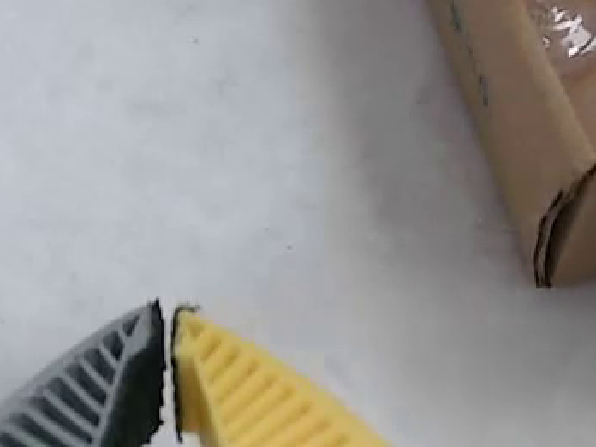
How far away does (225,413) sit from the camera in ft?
0.36

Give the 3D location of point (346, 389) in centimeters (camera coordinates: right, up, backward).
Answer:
(1.3, -4.4, -21.1)

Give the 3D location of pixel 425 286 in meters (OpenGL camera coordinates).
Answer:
(0.036, -0.018, -0.225)

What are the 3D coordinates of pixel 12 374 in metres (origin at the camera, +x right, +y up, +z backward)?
(-0.080, -0.043, -0.214)

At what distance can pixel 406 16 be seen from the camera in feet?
0.89

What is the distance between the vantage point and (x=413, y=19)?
0.882 ft

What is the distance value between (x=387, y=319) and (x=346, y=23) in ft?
0.36

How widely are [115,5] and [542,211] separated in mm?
171

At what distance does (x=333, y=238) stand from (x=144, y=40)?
4.08 inches

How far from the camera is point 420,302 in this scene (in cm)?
22.3

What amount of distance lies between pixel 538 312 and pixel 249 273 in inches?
3.15

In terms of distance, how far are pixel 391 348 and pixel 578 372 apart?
47mm

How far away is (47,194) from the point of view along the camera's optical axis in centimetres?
24.3

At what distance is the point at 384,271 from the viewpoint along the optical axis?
8.94 inches

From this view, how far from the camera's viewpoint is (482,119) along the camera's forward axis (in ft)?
0.78

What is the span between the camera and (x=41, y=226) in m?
0.24

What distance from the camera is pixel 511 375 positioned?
21.2 centimetres

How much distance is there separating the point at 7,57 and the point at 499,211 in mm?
178
